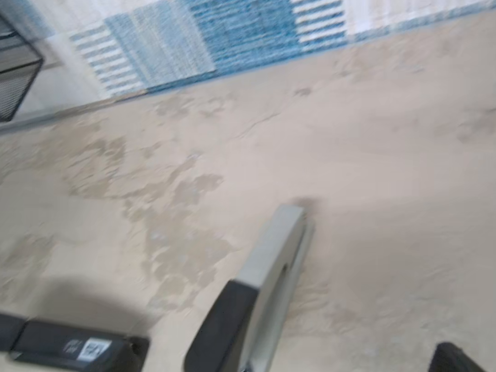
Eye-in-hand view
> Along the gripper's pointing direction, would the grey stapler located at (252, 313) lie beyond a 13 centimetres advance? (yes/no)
No
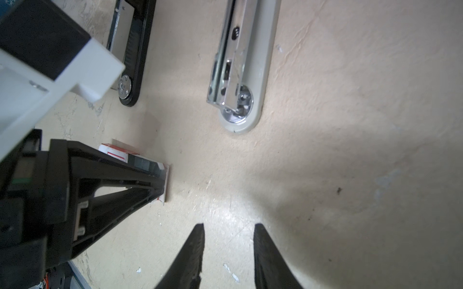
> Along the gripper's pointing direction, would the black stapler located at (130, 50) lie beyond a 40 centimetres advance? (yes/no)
No
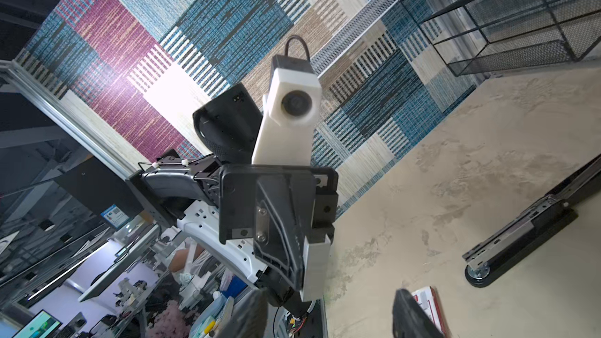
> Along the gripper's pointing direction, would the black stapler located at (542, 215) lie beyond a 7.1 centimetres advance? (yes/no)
Yes
